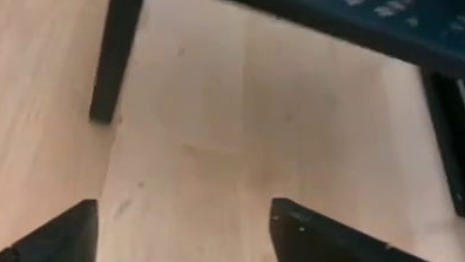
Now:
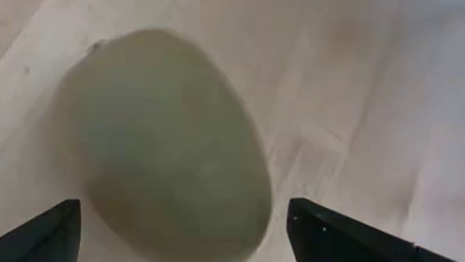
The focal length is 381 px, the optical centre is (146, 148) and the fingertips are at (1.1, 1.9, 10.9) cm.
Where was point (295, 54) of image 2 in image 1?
[240, 202]
